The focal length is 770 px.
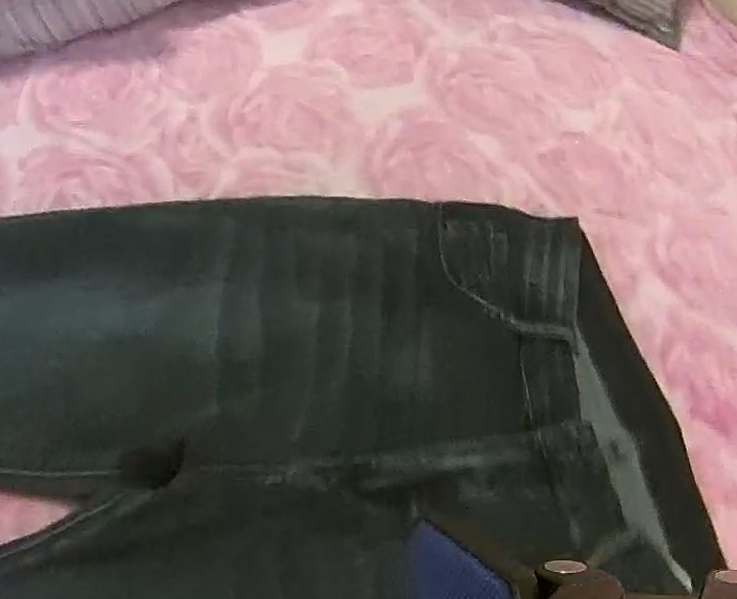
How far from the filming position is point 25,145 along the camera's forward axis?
2.146 feet

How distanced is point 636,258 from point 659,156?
0.145 metres

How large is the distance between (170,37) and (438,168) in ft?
1.026

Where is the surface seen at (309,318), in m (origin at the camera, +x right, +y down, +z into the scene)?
(-0.041, 0.014, 0.545)

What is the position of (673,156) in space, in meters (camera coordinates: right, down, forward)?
(0.304, -0.140, 0.710)

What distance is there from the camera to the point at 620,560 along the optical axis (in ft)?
1.455

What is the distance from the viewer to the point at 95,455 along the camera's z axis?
0.474 m

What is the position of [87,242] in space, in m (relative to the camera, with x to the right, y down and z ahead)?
(-0.219, -0.046, 0.580)

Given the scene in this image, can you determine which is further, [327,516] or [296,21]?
[296,21]

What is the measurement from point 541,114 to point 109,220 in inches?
16.38

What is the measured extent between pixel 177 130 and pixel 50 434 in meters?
0.318

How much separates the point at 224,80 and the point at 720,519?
577mm

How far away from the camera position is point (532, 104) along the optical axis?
2.405 feet

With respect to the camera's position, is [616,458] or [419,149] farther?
[419,149]

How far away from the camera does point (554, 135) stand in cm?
71.0

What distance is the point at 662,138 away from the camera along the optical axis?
72.5cm

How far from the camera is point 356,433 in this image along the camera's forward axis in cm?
48.9

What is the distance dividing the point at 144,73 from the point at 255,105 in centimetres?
11.9

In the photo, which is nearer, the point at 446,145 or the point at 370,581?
the point at 370,581

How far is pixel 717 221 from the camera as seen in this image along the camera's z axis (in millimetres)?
661

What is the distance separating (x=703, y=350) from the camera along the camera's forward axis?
1.880 feet
